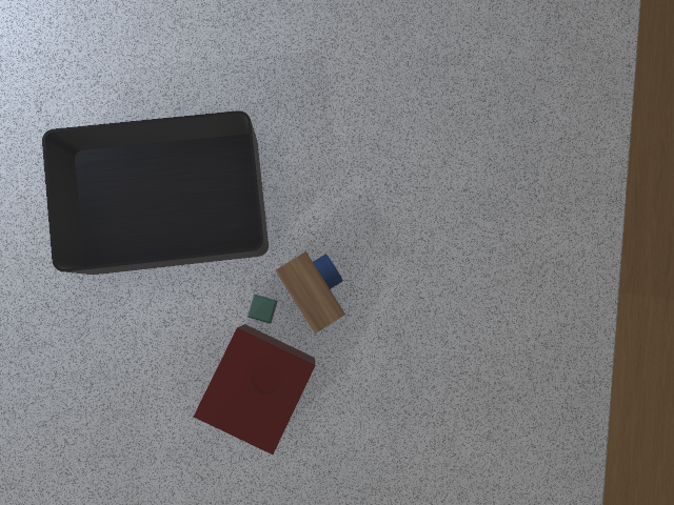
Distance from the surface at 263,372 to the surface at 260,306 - 7.5 cm
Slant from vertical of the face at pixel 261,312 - 89 deg
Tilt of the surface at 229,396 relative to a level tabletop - 0 deg
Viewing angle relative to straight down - 5 deg
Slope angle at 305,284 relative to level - 0 deg
